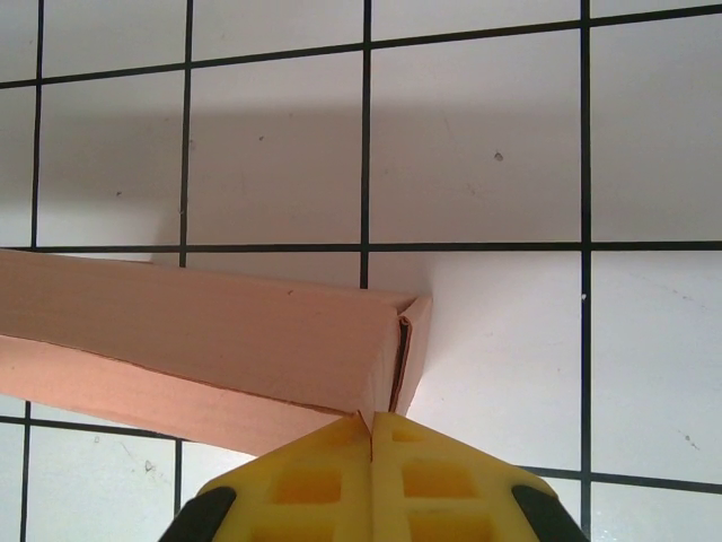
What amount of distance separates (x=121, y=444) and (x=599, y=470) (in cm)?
24.1

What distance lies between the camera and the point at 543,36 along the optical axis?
0.202 meters

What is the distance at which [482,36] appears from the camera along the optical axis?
0.207 metres

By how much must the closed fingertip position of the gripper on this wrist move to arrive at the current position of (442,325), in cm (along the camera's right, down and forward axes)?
(3.6, -1.1, 11.5)

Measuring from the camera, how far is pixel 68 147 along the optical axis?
0.257 metres

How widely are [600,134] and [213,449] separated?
240 millimetres

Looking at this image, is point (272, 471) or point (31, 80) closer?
point (272, 471)

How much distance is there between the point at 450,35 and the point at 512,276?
11.8cm

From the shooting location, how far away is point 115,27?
9.93 inches

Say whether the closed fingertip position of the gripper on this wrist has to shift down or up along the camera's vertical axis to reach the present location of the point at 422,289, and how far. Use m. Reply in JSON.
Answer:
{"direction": "up", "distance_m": 0.028}

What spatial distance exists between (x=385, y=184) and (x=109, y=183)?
0.157m

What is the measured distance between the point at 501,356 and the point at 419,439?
135 millimetres

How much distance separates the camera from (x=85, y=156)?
254 millimetres

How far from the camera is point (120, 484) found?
0.243 m

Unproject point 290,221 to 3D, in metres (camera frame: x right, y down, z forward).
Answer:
(-0.035, -0.027, 0.226)

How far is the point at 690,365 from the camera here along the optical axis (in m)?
0.185

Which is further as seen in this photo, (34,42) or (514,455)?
(34,42)

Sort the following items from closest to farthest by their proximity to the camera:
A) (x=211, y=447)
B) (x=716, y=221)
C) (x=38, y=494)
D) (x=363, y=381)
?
(x=363, y=381), (x=716, y=221), (x=211, y=447), (x=38, y=494)

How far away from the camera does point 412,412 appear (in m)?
0.210

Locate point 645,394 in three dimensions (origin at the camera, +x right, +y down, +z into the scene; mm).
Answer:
(122, 51, 188)

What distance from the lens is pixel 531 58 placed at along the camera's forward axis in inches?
7.97

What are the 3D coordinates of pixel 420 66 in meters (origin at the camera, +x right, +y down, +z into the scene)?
(0.029, -0.101, 0.214)

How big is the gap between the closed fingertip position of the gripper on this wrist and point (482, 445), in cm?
12.9

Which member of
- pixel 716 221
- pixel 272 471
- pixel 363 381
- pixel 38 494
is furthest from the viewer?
pixel 38 494

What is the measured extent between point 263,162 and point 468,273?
4.65 inches

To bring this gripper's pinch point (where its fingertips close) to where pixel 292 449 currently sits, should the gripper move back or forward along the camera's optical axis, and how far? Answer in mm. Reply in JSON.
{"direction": "back", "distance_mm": 18}
